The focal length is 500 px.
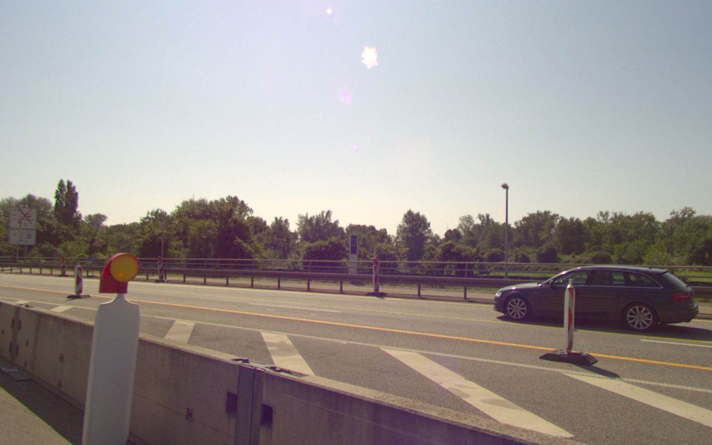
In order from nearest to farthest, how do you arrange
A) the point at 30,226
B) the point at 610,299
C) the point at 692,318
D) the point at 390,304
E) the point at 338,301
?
the point at 692,318, the point at 610,299, the point at 390,304, the point at 338,301, the point at 30,226

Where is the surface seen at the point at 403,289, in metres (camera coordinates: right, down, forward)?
(2.13, 2.93, 22.00)

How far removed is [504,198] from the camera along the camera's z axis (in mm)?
21817

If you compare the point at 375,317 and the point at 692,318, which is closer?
the point at 692,318

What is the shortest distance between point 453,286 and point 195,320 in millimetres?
9064

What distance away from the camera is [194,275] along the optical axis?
91.6 ft

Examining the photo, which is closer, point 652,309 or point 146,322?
point 652,309

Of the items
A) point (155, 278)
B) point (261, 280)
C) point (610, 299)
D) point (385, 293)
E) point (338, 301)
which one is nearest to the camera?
point (610, 299)

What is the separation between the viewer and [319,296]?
19777 mm

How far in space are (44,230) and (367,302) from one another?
6159 cm

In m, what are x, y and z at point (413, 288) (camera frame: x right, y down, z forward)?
(2.63, 2.95, 22.55)

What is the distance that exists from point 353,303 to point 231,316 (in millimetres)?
4531

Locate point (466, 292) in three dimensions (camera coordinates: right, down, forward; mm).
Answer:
(4041, 2496, 17962)

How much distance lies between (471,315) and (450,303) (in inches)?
129

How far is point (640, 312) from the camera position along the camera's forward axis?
10702 millimetres

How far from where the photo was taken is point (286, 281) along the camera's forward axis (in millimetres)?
28505

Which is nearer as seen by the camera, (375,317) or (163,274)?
(375,317)

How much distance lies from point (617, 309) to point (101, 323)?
12499 mm

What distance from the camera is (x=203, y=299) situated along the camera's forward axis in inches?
740

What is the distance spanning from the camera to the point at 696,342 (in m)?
9.39

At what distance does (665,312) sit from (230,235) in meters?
29.2

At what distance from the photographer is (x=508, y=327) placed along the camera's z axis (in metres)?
11.4

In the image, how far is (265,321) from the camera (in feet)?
41.9
